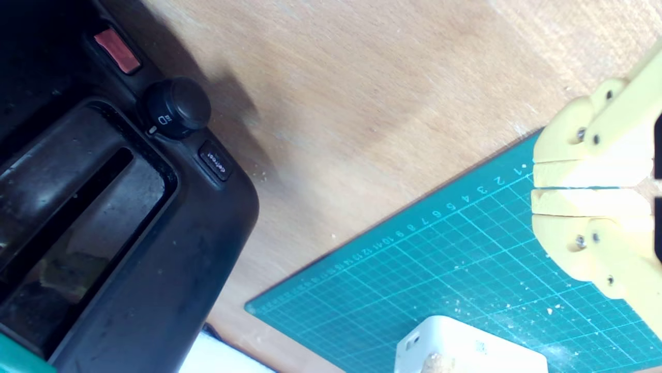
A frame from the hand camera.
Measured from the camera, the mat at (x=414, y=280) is 40.7 cm away.
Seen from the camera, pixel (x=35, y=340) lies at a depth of 17.5 cm.
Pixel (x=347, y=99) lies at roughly 28.7 cm from the camera.
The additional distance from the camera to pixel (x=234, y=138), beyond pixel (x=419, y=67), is 8.9 cm.
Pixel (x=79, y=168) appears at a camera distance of 21.1 cm.
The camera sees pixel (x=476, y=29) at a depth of 23.2 cm.
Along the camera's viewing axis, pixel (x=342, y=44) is 26.1 cm out.
